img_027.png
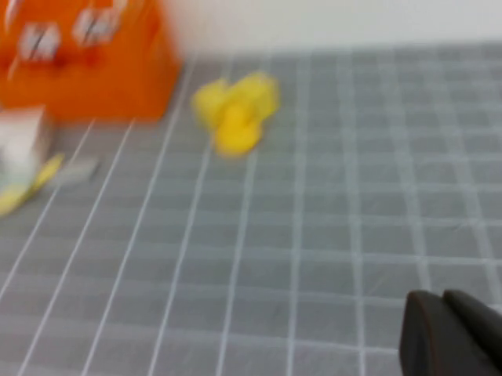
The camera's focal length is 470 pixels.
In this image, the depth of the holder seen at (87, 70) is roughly 511 mm.
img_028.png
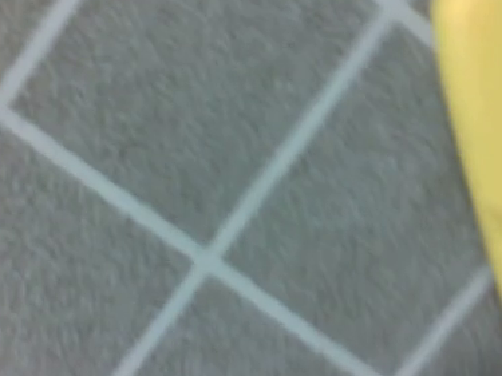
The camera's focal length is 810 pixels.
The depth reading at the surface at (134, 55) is 141 mm.
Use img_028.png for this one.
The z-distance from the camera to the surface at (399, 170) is 151 mm.
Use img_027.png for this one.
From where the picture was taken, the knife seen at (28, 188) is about 493 mm away.
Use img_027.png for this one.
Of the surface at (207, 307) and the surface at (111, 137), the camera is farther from the surface at (111, 137).
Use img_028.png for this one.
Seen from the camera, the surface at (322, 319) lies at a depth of 155 mm.
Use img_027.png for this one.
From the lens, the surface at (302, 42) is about 624 mm away.
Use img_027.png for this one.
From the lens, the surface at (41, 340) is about 380 mm away.
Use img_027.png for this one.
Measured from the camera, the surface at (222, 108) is 505 mm away.
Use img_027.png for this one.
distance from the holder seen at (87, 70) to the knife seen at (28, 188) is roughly 138 mm
